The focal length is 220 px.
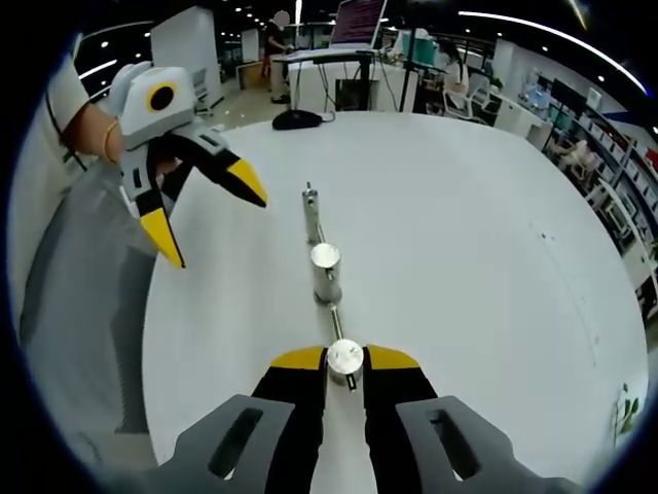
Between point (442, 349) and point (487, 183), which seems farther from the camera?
point (487, 183)

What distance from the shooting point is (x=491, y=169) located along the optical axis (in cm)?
36.2

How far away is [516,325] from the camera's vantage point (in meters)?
0.17

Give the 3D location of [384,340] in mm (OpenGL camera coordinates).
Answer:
(37, -75, -172)

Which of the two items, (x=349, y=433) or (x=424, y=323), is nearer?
(x=349, y=433)

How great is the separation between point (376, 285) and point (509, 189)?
0.36 meters

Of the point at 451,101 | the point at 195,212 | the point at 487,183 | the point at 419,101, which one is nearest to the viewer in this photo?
the point at 195,212

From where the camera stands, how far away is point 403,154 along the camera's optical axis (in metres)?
0.35

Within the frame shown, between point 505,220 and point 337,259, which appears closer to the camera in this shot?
point 337,259

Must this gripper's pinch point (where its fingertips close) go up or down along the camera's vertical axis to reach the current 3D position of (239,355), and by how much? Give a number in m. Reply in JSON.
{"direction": "down", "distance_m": 0.027}

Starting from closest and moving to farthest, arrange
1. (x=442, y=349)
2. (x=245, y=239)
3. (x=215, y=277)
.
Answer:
(x=442, y=349), (x=215, y=277), (x=245, y=239)

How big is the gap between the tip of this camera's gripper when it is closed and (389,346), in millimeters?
60

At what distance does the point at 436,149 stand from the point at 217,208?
413 mm

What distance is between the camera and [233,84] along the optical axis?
11.748 feet

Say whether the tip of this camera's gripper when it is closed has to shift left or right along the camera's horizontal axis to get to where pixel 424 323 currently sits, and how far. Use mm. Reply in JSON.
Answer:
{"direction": "right", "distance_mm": 72}

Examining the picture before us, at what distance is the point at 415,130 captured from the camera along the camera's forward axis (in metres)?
0.44

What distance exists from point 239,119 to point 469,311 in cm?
337.7

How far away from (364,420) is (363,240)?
177 millimetres

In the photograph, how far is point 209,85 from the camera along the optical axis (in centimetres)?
255.5

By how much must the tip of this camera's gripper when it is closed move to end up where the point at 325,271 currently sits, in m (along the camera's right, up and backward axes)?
(-0.013, 0.049, -0.015)

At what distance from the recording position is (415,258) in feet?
0.73

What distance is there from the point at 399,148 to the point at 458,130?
11.46 inches

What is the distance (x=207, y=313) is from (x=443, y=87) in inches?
93.17

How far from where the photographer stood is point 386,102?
1645mm

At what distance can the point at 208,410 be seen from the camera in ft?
0.40

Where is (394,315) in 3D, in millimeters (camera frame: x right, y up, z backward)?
(49, -57, -185)

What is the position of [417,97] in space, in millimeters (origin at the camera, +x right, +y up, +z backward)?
(799, 1576, -1718)
